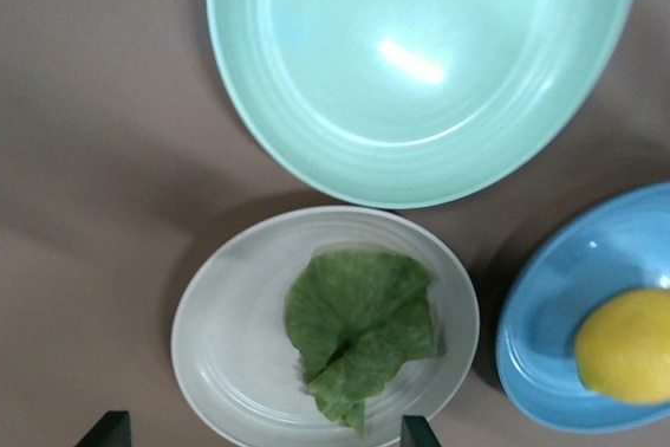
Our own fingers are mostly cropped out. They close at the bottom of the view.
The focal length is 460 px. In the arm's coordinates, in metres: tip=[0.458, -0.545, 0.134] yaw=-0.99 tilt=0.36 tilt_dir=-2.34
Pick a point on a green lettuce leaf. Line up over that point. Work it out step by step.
Green lettuce leaf: pixel (356, 309)
Where the gripper would land: (259, 272)
Gap right in the image ≈ 0.059 m
Gap up in the image ≈ -0.025 m
Image right, in the arm's axes = (cos(yaw), sin(yaw)) = (cos(-0.99), sin(-0.99)) = (0.549, -0.836)
Image up, in the arm's axes = (-sin(yaw), cos(yaw)) = (0.836, 0.549)
Move = gap right × image right + gap up × image up = 0.059 × (0.549, -0.836) + (-0.025) × (0.836, 0.549) = (0.011, -0.063) m
Goal = tip + move = (0.458, -0.545) + (0.011, -0.063) = (0.469, -0.608) m
Length of the move = √(0.011² + (-0.063)²) = 0.064 m
Already lined up (within 0.02 m)? 0.064 ≥ 0.02, so no
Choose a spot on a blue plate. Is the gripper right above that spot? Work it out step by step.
Blue plate: pixel (611, 252)
Where the gripper would land: (259, 272)
Gap right in the image ≈ 0.232 m
Gap up in the image ≈ 0.001 m
Image right, in the arm's axes = (cos(yaw), sin(yaw)) = (cos(-0.99), sin(-0.99)) = (0.549, -0.836)
Image up, in the arm's axes = (-sin(yaw), cos(yaw)) = (0.836, 0.549)
Move = gap right × image right + gap up × image up = 0.232 × (0.549, -0.836) + 0.001 × (0.836, 0.549) = (0.128, -0.193) m
Goal = tip + move = (0.458, -0.545) + (0.128, -0.193) = (0.586, -0.738) m
Length of the move = √(0.128² + (-0.193)²) = 0.232 m
Lined up (within 0.02 m)? 0.232 ≥ 0.02, so no
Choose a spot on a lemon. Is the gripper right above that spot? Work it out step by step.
Lemon: pixel (624, 336)
Where the gripper would land: (259, 272)
Gap right in the image ≈ 0.230 m
Gap up in the image ≈ -0.045 m
Image right, in the arm's axes = (cos(yaw), sin(yaw)) = (cos(-0.99), sin(-0.99)) = (0.549, -0.836)
Image up, in the arm's axes = (-sin(yaw), cos(yaw)) = (0.836, 0.549)
Move = gap right × image right + gap up × image up = 0.230 × (0.549, -0.836) + (-0.045) × (0.836, 0.549) = (0.089, -0.217) m
Goal = tip + move = (0.458, -0.545) + (0.089, -0.217) = (0.547, -0.762) m
Length of the move = √(0.089² + (-0.217)²) = 0.235 m
Lined up (within 0.02 m)? 0.235 ≥ 0.02, so no
